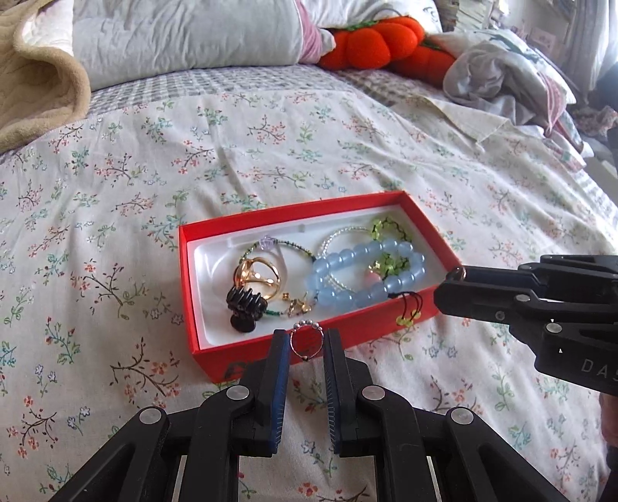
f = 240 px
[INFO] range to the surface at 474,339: 20.3 cm
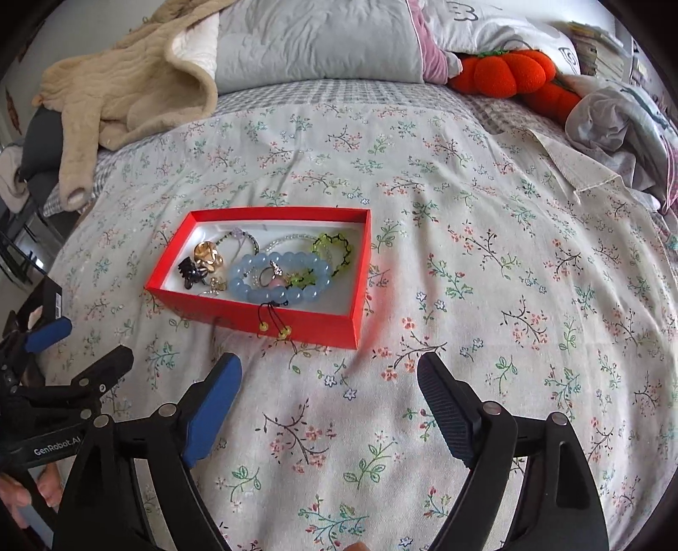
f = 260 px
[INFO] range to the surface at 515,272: 21.2 cm
